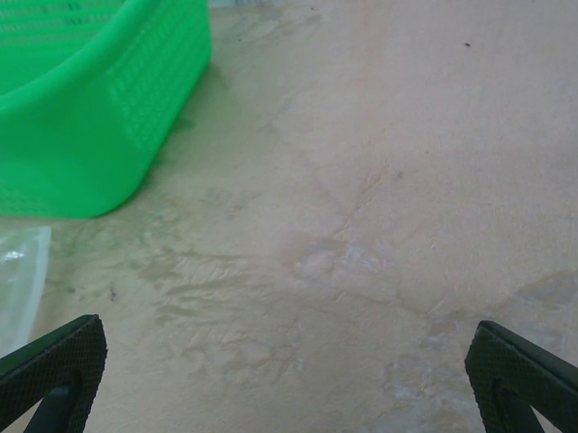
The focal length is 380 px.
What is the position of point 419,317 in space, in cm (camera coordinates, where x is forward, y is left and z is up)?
(16.0, -5.5, -4.2)

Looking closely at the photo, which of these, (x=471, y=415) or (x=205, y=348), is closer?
(x=471, y=415)

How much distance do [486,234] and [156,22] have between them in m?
0.20

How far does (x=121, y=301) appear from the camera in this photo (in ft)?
0.62

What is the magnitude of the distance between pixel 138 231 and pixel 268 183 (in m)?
0.08

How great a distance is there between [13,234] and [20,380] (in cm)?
20.3

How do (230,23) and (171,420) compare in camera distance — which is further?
(230,23)

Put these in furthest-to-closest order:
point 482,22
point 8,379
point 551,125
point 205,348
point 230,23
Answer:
point 230,23
point 482,22
point 551,125
point 205,348
point 8,379

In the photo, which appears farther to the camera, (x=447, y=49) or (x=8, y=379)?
(x=447, y=49)

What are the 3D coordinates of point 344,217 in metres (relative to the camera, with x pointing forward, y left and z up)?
(0.198, -0.029, -0.001)

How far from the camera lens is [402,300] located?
0.544 ft

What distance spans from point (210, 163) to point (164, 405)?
14.1 centimetres

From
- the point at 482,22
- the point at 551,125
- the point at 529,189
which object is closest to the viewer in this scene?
the point at 529,189

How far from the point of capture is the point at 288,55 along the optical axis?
0.31 meters

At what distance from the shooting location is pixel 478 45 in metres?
0.28

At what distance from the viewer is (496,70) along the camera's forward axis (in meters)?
0.26

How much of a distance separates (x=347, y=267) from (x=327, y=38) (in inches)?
8.80

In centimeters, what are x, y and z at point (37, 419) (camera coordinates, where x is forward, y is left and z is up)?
(8.0, 5.3, -4.3)

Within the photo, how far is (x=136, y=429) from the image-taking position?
5.90 inches

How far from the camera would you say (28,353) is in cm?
7.4

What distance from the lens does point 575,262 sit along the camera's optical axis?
0.16 meters

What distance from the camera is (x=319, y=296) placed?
0.17 metres

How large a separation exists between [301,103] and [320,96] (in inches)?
0.60
